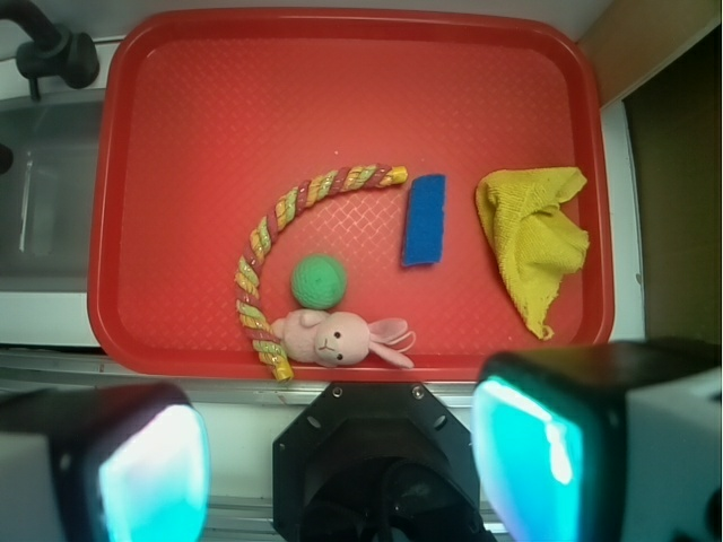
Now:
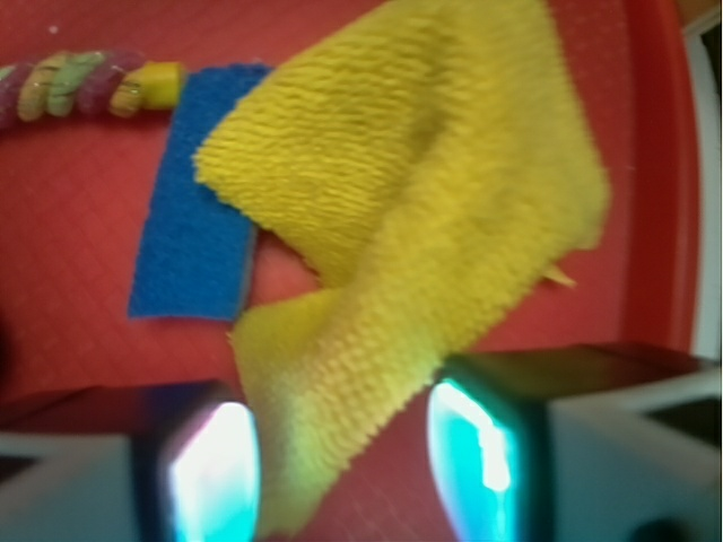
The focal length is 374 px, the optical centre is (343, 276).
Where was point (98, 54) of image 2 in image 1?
[374, 166]
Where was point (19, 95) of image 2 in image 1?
[343, 183]
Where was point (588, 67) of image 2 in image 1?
[554, 134]
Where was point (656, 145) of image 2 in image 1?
[587, 162]
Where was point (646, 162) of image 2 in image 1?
[585, 170]
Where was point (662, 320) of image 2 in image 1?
[600, 231]
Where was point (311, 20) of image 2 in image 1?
[440, 138]
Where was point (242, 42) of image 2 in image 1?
[415, 151]
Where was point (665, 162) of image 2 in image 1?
[592, 169]
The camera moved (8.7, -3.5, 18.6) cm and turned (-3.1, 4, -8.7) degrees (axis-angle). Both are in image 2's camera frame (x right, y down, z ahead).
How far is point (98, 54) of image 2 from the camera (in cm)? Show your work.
Match in image 1: (374, 166)
Lens distortion: too large to triangulate
Depth ≈ 9.8 cm
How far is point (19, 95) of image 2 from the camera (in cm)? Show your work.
Match in image 1: (343, 183)
Lens distortion: too large to triangulate
Depth ≈ 9.8 cm
